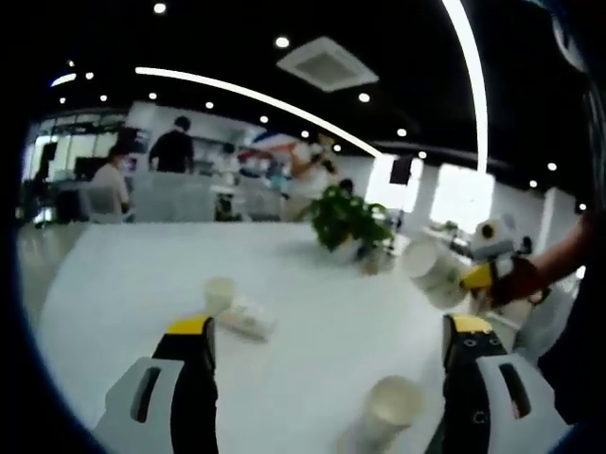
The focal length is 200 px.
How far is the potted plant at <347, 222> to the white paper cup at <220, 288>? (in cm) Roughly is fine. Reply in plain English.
Straight-line distance, the potted plant at <347, 222> to the white paper cup at <220, 288>: 52 cm.
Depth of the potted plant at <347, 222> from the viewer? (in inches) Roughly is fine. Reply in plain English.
Seen from the camera, the potted plant at <347, 222> lies at a depth of 29 in.
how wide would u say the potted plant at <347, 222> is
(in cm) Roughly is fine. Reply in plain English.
The real width of the potted plant at <347, 222> is roughly 23 cm.
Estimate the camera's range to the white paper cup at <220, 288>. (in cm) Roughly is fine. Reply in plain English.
The white paper cup at <220, 288> sits 33 cm from the camera.
